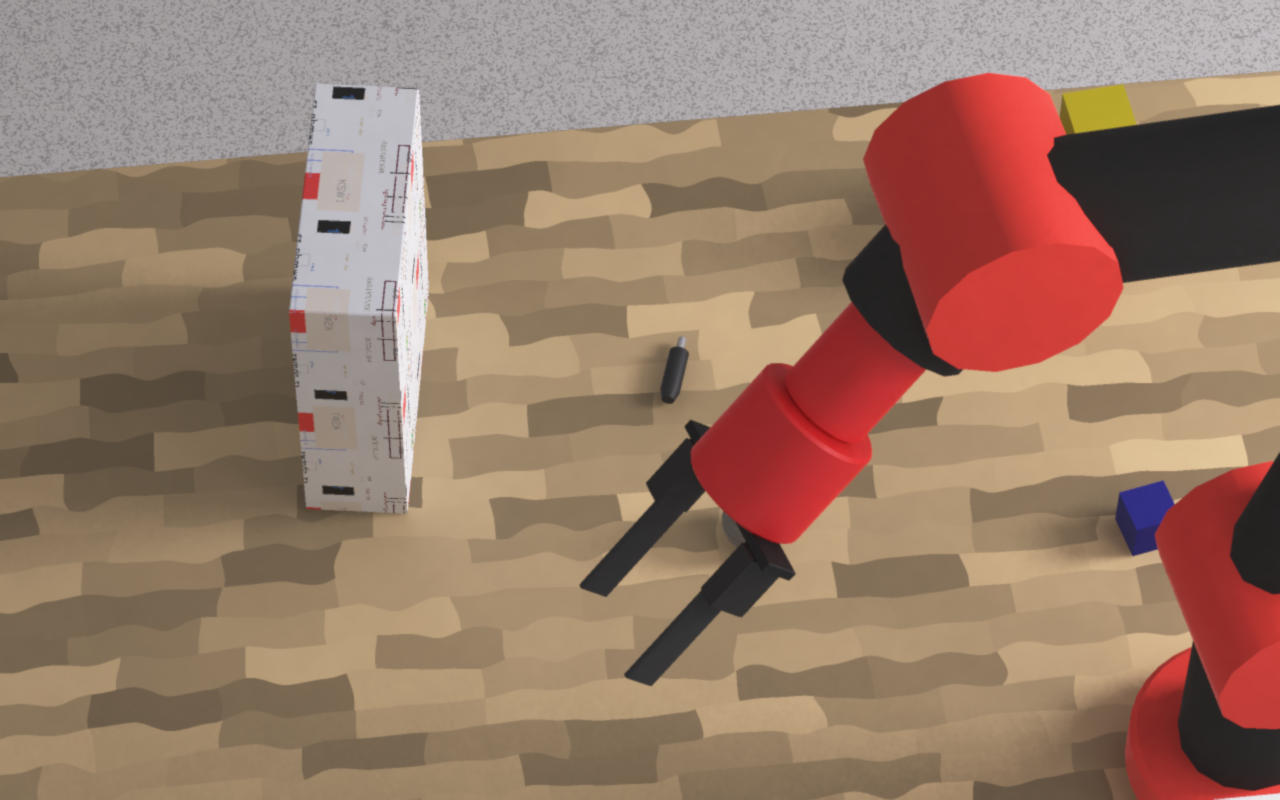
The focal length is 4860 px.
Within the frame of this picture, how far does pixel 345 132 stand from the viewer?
2827 mm

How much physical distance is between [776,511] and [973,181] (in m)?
0.205

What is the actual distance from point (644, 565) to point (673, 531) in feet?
0.098

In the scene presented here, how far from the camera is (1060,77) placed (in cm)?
394.5

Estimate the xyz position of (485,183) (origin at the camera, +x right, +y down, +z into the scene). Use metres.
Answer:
(-0.097, -0.136, 3.060)

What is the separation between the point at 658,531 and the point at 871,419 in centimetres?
15.0

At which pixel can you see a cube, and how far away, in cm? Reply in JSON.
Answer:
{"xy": [1142, 515], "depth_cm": 288.3}

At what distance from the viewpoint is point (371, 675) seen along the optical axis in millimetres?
2849

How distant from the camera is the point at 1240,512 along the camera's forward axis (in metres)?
2.645

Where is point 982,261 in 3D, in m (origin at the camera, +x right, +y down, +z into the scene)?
(0.165, -0.067, 2.342)

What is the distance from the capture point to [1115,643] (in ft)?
9.399

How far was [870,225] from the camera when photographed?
304.3 cm

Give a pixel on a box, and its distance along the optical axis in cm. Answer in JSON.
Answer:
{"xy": [360, 298], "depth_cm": 275.8}

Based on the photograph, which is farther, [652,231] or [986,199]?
[652,231]

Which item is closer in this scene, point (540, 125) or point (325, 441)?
point (325, 441)

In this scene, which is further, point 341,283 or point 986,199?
point 341,283

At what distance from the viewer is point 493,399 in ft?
9.724

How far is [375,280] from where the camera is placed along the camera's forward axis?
276.5 centimetres

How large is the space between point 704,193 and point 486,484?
0.259 meters
